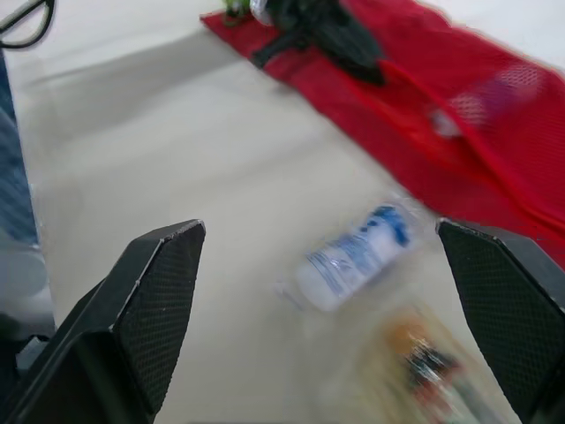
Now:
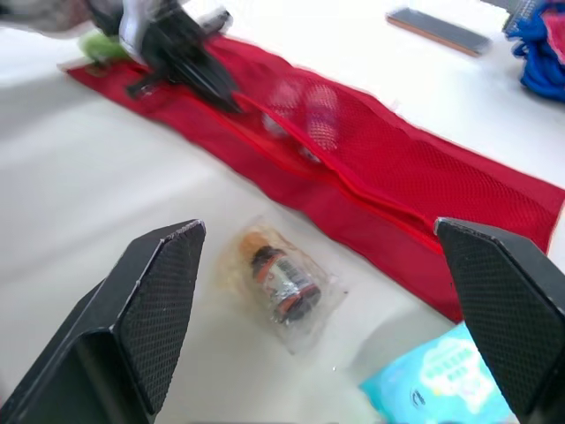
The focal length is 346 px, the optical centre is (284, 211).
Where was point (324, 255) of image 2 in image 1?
hidden
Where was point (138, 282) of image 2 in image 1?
on the gripper
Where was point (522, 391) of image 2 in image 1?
on the gripper
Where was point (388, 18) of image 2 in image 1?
out of view
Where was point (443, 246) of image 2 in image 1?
on the gripper
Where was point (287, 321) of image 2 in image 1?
out of view
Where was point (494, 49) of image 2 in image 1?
out of view
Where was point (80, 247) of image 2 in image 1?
hidden
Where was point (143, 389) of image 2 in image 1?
on the gripper
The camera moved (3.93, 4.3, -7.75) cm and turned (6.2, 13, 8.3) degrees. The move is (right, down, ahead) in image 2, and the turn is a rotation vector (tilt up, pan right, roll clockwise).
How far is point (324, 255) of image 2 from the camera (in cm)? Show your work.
In image 1: hidden, so can't triangulate
Estimated depth ≈ 25.2 cm
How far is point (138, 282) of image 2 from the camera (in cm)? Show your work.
In image 1: it moves with the camera, so can't triangulate
Estimated depth ≈ 6.4 cm
